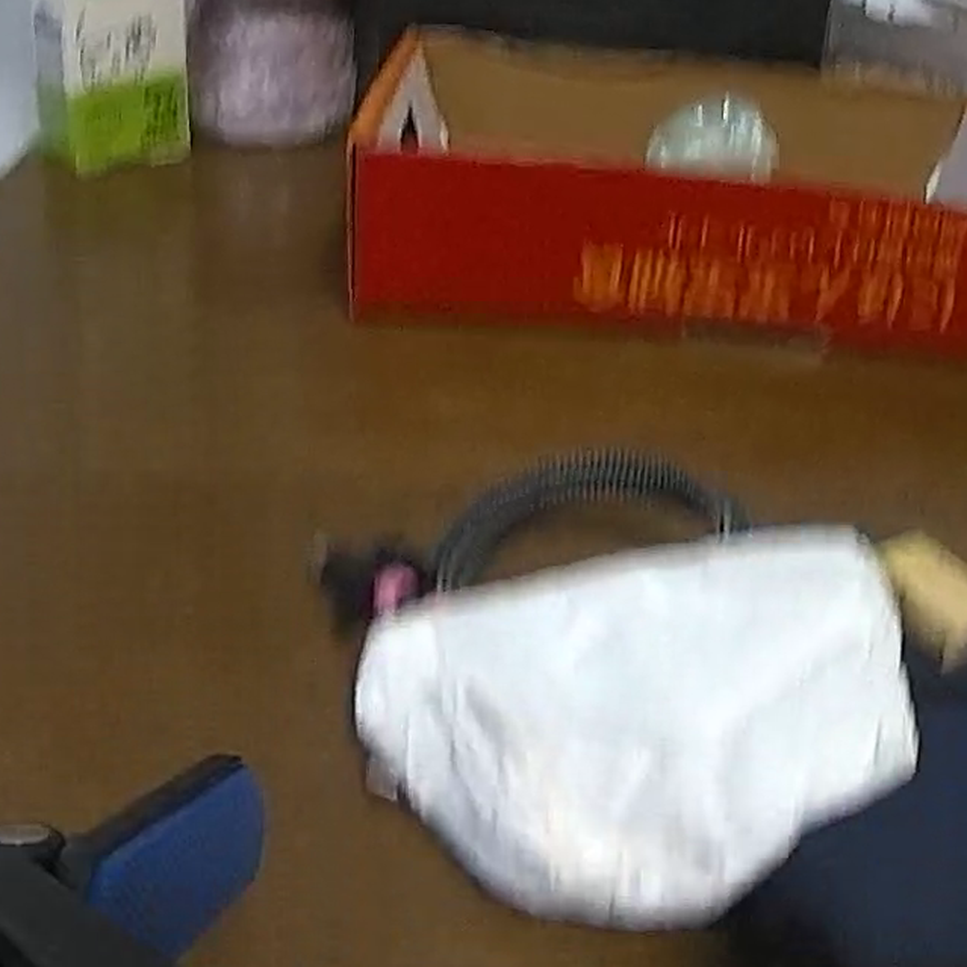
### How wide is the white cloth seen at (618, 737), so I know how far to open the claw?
Around 4.1 inches

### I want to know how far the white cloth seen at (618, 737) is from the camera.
Around 8.7 inches

